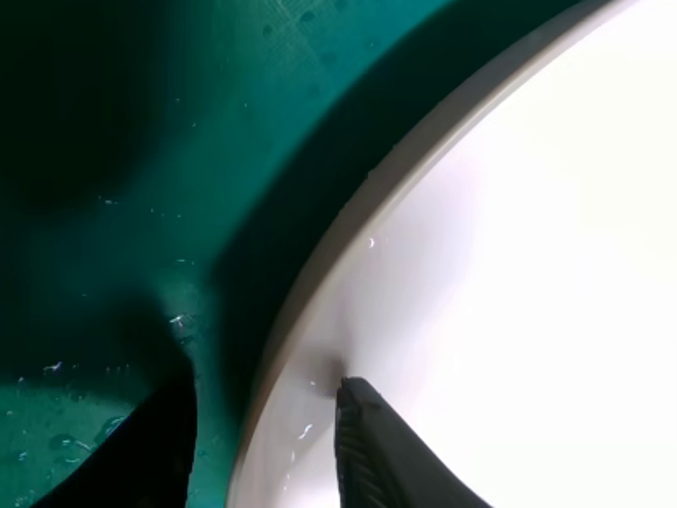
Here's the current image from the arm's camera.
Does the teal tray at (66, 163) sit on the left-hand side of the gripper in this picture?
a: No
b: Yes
b
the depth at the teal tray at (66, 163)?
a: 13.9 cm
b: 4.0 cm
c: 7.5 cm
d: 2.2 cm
c
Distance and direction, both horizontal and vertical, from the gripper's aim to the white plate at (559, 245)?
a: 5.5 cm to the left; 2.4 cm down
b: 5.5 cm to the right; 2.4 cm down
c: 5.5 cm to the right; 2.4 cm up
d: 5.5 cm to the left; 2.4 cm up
c
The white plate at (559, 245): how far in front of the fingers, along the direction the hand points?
1.5 cm
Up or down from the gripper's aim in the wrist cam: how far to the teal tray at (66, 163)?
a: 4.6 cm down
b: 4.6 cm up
b
